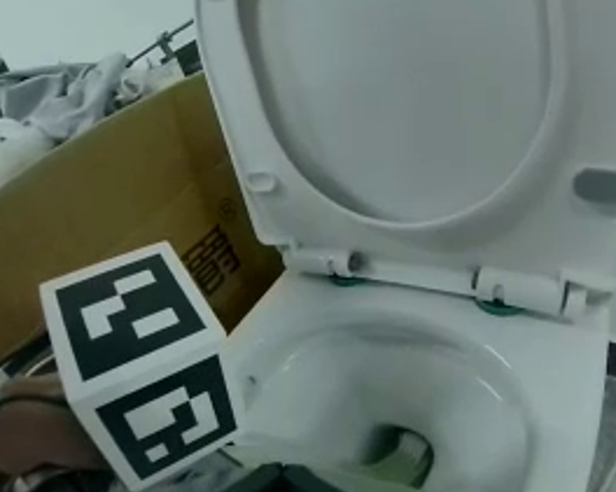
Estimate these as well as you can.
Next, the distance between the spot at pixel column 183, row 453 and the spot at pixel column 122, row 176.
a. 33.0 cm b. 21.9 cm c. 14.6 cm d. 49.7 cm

a. 33.0 cm

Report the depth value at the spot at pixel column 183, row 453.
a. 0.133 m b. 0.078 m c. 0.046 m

a. 0.133 m

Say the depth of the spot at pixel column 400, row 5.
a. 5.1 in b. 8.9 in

b. 8.9 in

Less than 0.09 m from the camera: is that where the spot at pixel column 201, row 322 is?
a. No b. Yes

a. No

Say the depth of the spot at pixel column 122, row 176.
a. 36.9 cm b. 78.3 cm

a. 36.9 cm

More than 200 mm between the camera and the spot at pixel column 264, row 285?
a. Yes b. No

a. Yes

